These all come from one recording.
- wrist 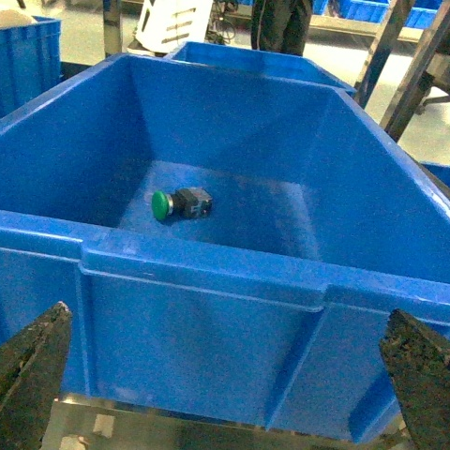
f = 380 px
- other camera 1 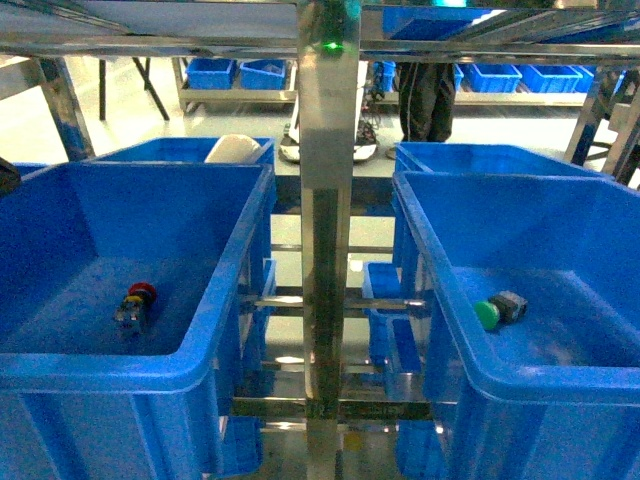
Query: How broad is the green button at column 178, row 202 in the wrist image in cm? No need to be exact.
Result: about 4 cm
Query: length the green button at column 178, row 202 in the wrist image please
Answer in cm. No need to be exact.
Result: about 8 cm
